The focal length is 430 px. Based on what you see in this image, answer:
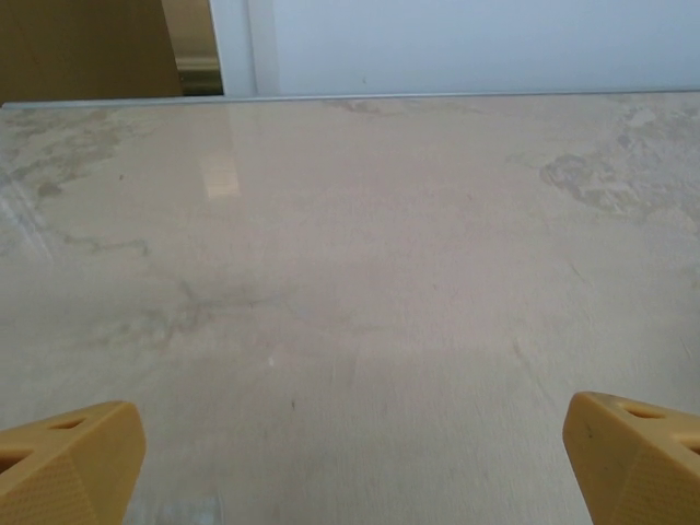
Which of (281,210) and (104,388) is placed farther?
(281,210)

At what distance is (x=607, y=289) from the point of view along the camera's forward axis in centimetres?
24.3

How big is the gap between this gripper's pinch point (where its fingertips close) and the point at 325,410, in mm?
99

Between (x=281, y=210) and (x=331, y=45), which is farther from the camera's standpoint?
(x=331, y=45)

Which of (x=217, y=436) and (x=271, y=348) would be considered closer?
(x=217, y=436)

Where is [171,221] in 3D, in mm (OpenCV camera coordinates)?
(-113, -26, 275)

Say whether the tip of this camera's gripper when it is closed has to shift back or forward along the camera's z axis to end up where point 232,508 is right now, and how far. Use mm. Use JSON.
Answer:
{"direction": "forward", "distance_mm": 65}

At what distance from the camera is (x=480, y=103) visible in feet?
1.365

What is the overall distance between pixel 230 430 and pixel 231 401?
1.3cm

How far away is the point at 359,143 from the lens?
1.153 ft

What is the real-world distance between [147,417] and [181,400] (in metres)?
0.015

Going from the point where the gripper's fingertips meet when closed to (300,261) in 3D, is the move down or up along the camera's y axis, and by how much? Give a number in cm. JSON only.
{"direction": "up", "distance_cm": 3.5}

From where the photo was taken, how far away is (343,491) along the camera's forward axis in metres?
0.163

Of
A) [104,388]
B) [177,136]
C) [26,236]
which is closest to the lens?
[104,388]

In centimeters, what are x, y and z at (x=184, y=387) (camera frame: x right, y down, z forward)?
(-7.3, 5.6, 19.2)

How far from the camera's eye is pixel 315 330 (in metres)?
0.217

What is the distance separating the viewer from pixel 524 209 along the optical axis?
295mm

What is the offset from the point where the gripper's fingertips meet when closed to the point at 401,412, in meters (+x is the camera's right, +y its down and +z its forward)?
(0.022, 0.031, 0.094)

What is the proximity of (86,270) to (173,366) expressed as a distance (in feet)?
0.297

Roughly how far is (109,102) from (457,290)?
1.184ft

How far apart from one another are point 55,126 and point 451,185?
33.1 cm

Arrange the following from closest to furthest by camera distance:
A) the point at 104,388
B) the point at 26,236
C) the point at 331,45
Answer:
the point at 104,388, the point at 26,236, the point at 331,45

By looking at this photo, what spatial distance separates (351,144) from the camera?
35.1 cm

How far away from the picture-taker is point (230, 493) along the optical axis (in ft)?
0.530

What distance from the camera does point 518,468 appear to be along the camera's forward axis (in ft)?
0.561

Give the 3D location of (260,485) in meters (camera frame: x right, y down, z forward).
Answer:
(-0.033, 0.086, 0.164)

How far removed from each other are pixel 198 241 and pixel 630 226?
0.927 feet
